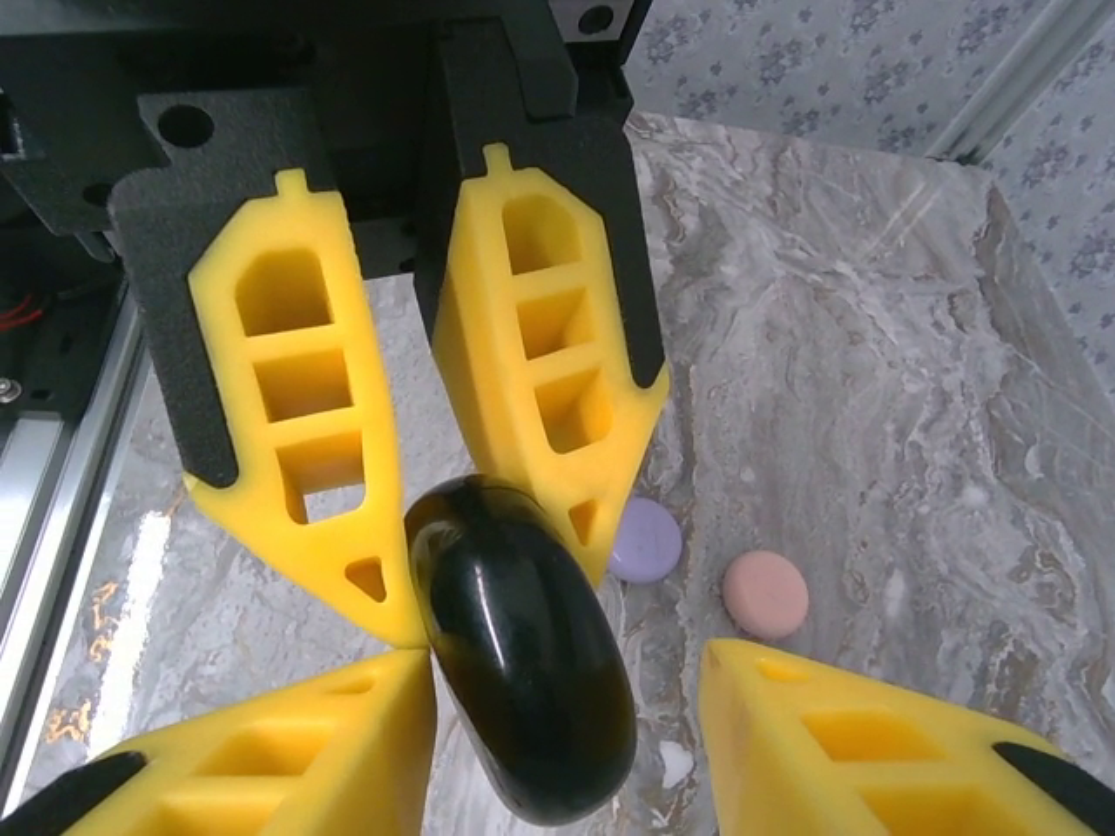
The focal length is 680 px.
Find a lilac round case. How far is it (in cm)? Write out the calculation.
Location: (645, 539)
Edges: (637, 583), (661, 504)
Apparent span = sqrt((661 - 637)**2 + (583 - 504)**2) = 83 px
Physical span ~ 4.7 cm
Distance from the camera = focal length * physical span / apparent span = 680 * 4.7 / 83 = 38.5 cm
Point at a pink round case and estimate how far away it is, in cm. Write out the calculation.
Location: (767, 593)
Edges: (739, 559), (793, 632)
Apparent span = sqrt((793 - 739)**2 + (632 - 559)**2) = 91 px
Physical span ~ 4.8 cm
Distance from the camera = focal length * physical span / apparent span = 680 * 4.8 / 91 = 35.9 cm
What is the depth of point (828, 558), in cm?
42.1
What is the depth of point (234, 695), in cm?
31.7
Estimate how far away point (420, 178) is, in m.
0.118
